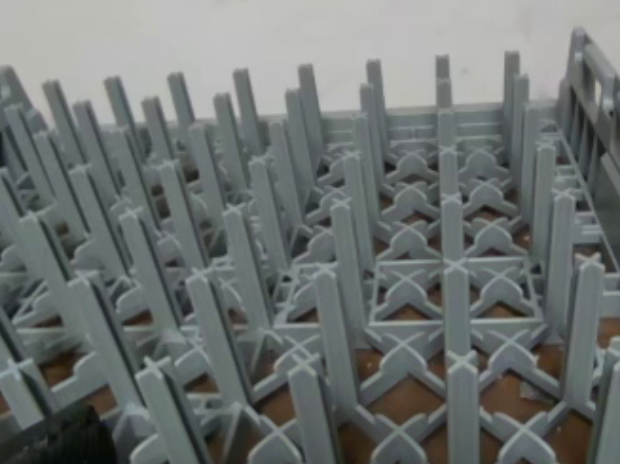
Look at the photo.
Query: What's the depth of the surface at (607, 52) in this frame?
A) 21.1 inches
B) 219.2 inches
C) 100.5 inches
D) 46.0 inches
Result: A
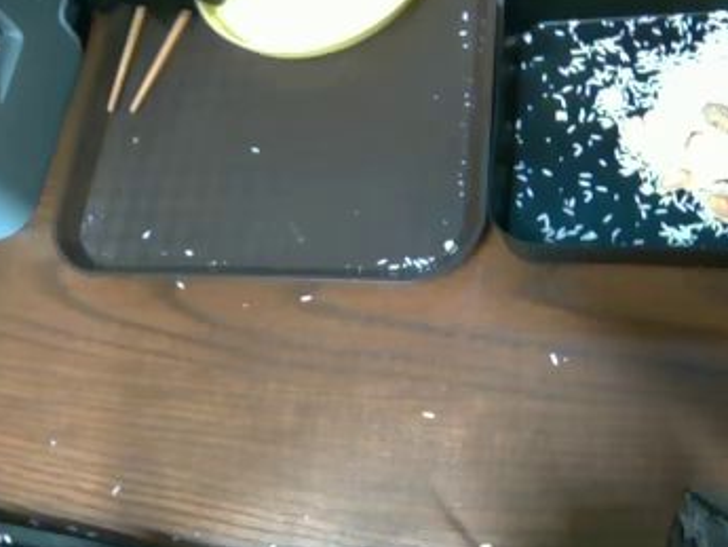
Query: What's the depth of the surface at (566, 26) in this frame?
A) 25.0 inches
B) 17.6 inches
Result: B
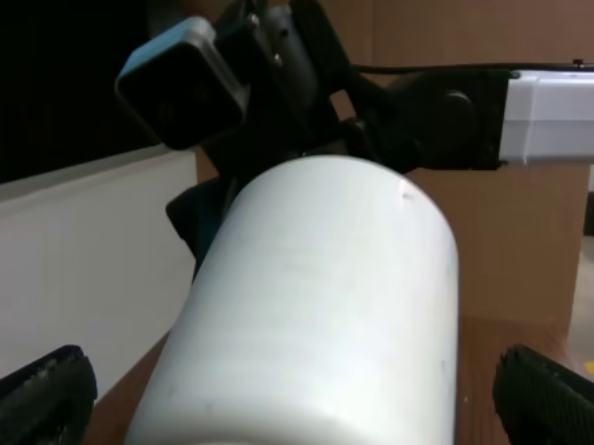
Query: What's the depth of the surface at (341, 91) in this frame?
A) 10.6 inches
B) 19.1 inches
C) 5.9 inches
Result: A
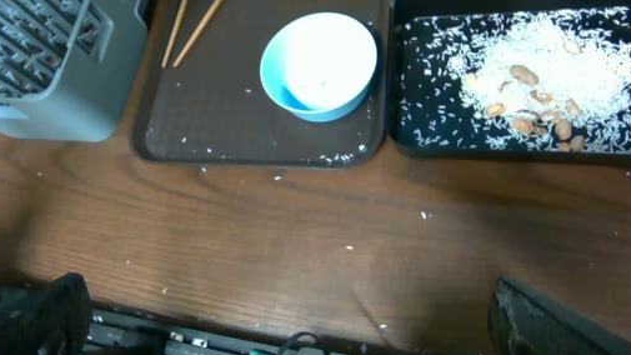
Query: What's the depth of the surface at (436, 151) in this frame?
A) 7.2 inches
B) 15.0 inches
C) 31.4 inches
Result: B
